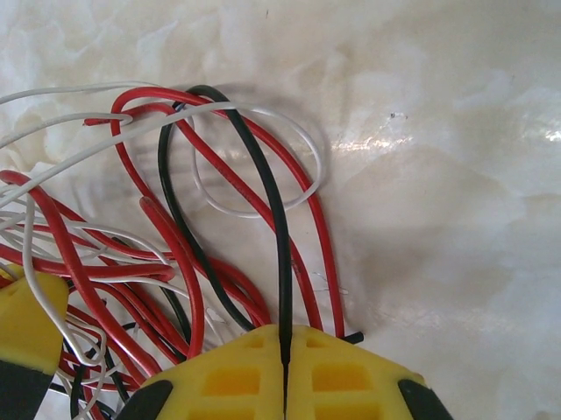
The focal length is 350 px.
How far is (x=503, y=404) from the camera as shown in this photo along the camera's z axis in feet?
0.336

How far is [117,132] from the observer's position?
5.49 inches

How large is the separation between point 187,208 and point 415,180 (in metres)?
0.085

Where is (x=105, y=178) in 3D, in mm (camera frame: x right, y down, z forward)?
(-78, -16, 152)

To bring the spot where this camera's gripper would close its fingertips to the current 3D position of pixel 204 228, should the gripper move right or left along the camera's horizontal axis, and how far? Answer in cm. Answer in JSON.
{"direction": "left", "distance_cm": 3.0}

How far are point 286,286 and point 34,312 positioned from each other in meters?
0.112

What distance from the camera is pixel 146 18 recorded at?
12.2 cm

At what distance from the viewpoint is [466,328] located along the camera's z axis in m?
0.101

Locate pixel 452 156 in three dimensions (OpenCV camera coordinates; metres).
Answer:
(0.046, -0.015, 0.092)

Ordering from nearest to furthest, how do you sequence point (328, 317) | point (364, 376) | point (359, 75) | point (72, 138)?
point (364, 376) → point (359, 75) → point (328, 317) → point (72, 138)

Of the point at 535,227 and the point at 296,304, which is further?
the point at 296,304

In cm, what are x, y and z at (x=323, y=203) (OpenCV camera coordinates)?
(1.4, -0.3, 11.1)

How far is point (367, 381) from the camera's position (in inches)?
2.60

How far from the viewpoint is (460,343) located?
103 millimetres

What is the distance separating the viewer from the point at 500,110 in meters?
0.084

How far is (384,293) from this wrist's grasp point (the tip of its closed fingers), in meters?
0.038

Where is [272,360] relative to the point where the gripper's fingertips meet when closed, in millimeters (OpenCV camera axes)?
(-2, -5, -22)

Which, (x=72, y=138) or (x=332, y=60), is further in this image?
(x=72, y=138)

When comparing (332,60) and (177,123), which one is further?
(177,123)

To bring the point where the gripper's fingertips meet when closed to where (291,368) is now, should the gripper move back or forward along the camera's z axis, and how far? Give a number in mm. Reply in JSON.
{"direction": "back", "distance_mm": 25}

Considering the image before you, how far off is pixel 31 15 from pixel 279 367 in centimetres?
17.6

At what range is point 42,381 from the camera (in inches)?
5.34

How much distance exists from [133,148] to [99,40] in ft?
0.142

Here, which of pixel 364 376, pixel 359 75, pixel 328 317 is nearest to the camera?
pixel 364 376

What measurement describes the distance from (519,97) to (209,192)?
9.9 centimetres

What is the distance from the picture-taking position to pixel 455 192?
0.307ft
